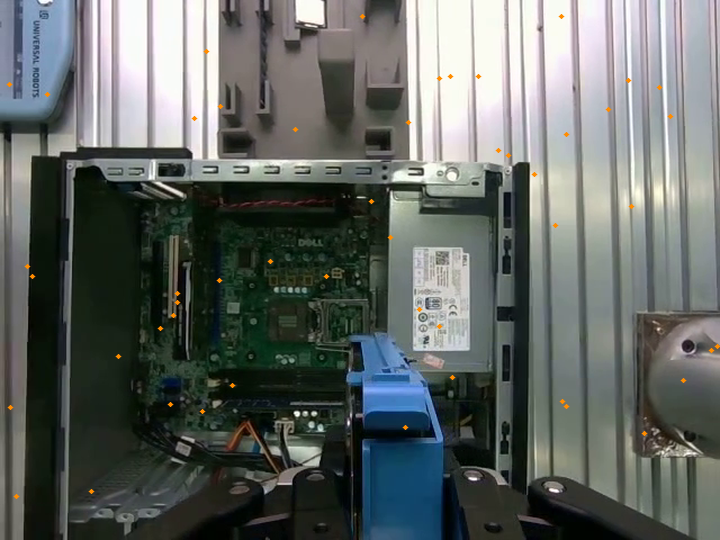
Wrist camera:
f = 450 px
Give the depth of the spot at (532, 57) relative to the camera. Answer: ~0.504 metres
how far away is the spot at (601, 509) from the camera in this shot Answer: ~0.101 metres
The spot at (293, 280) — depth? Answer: ~0.470 metres
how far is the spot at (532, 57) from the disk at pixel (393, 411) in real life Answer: ~0.513 metres
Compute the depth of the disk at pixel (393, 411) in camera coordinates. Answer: ~0.122 metres
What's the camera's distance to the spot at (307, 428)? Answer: ~0.461 metres
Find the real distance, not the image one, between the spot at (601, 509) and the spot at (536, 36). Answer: ~0.540 metres
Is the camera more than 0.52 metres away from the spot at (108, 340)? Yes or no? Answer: no
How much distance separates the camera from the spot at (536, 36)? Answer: ~0.505 metres
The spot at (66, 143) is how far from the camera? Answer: ~0.493 metres
